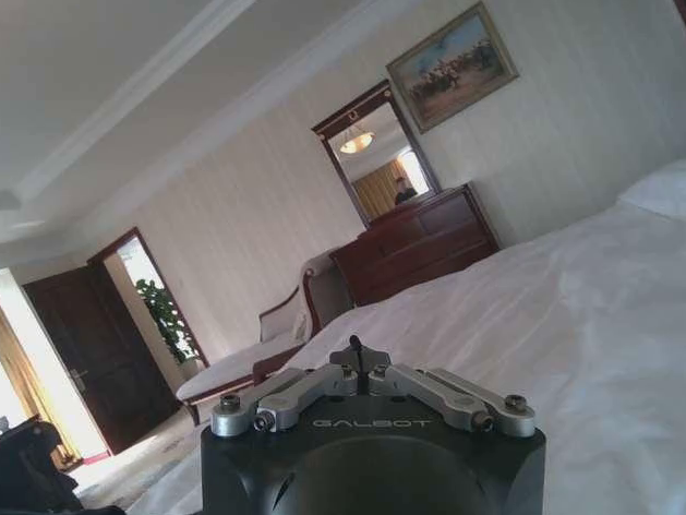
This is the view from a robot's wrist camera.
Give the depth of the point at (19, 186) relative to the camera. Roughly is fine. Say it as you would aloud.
three hundred fifty-six centimetres
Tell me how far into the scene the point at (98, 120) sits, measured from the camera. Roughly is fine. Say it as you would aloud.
three hundred fifteen centimetres
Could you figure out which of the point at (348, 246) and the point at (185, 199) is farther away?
the point at (185, 199)
